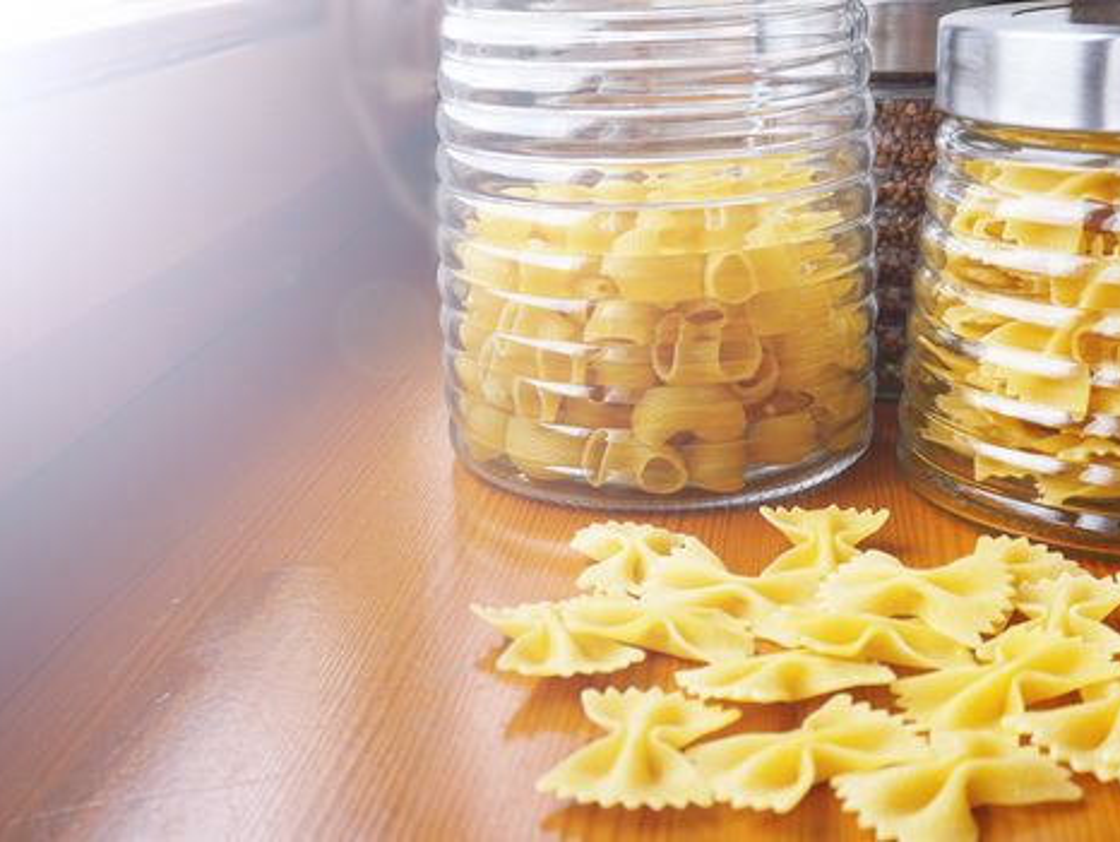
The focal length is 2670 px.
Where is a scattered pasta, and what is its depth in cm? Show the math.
Position in the image: (806, 756)
Endpoints: (707, 778), (914, 730)
Size in pixels = √((914 - 707)² + (778 - 730)²) = 212 px
True size ≈ 3.9 cm
Distance = focal length × true size / size in pixels = 2670 × 3.9 / 212 = 49.1 cm
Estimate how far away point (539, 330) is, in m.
0.61
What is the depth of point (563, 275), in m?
0.60
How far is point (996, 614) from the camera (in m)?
0.54
